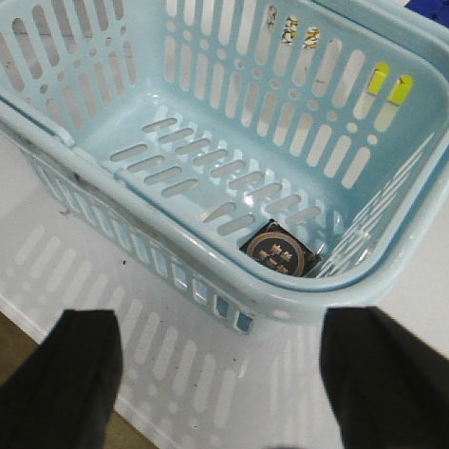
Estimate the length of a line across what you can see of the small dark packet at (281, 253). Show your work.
Physical span ≈ 5.3 cm
Opposite edges: (255, 234), (307, 273)
Span in pixels = √((307 − 255)² + (273 − 234)²) = 65 px
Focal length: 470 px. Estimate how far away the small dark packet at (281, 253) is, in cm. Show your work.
Distance = focal length × physical span / span in pixels = 470 × 5.3 / 65 = 38.3 cm
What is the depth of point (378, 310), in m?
0.11
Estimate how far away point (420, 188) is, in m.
0.24
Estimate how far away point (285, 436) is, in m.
0.35
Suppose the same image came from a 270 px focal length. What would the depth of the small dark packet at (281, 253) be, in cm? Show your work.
Distance = focal length × physical span / span in pixels = 270 × 5.3 / 65 = 22.0 cm
